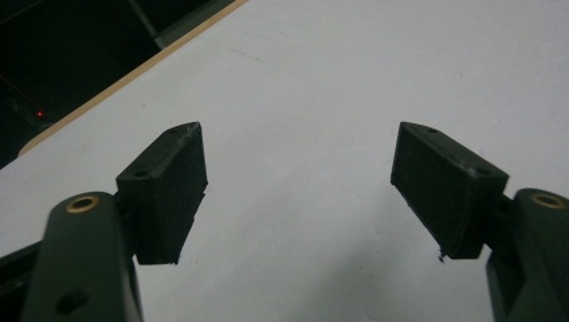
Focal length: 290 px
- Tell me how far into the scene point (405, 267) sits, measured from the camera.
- Looks like 11.9 cm.
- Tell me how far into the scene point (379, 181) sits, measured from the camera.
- Looks like 14.8 cm.
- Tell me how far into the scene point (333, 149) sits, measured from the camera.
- Looks like 17.3 cm.
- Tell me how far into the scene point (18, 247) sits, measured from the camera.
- Looks like 21.8 cm.
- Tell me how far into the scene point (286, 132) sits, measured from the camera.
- Looks like 19.8 cm.
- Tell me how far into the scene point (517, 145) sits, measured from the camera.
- Looks like 13.6 cm.
